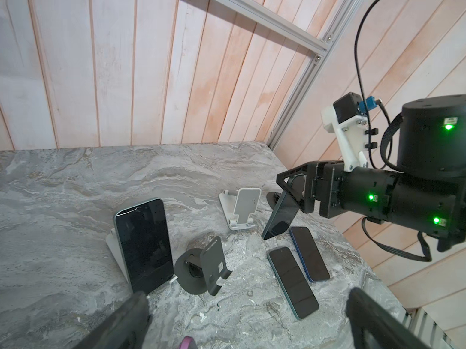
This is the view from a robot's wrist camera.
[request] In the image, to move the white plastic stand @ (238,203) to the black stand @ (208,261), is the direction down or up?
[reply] down
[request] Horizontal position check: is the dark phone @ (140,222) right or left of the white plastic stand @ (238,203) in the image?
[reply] left
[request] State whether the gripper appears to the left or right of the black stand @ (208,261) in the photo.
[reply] right
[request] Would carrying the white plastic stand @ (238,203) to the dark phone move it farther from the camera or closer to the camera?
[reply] closer
